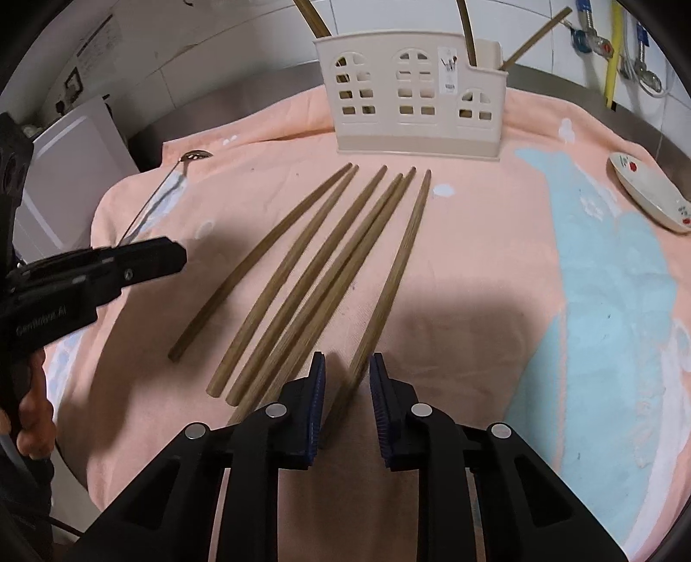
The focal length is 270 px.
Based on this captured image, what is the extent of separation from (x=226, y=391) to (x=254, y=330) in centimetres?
4.0

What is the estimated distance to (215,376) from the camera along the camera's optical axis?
135mm

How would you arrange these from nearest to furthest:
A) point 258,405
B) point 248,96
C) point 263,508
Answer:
point 263,508 < point 258,405 < point 248,96

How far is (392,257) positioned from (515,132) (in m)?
0.326

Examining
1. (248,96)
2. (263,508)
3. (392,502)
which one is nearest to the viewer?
(263,508)

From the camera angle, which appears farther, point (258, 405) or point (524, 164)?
point (524, 164)

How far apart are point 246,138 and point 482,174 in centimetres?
32.9

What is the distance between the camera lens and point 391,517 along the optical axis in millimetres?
82

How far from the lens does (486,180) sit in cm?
21.3

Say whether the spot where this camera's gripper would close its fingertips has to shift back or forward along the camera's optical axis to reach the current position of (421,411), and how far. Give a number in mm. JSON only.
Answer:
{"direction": "back", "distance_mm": 55}

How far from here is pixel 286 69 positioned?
0.275 metres

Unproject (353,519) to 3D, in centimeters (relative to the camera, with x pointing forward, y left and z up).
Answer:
(8.4, -0.4, -9.7)

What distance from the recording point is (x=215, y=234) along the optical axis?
22.1 centimetres

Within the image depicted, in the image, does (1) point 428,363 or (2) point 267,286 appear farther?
(2) point 267,286

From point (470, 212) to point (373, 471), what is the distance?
0.617 feet

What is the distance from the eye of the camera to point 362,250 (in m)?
0.175

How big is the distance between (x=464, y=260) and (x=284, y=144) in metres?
0.295

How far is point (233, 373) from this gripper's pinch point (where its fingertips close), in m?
0.064

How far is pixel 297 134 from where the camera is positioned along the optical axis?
32.7 centimetres

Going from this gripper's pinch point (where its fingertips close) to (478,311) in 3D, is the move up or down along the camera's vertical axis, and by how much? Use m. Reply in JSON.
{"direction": "up", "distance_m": 0.027}

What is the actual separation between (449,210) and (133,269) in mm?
216

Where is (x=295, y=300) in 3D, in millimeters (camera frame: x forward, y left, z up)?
(158, 30, -4)

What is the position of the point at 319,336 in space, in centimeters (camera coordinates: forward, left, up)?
(14.3, 1.3, -2.3)

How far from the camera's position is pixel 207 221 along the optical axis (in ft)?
0.785

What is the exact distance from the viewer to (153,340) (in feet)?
0.521

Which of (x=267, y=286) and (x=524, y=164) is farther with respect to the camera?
(x=524, y=164)

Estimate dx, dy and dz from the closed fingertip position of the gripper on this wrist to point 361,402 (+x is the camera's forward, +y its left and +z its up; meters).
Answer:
(-0.011, -0.007, -0.014)
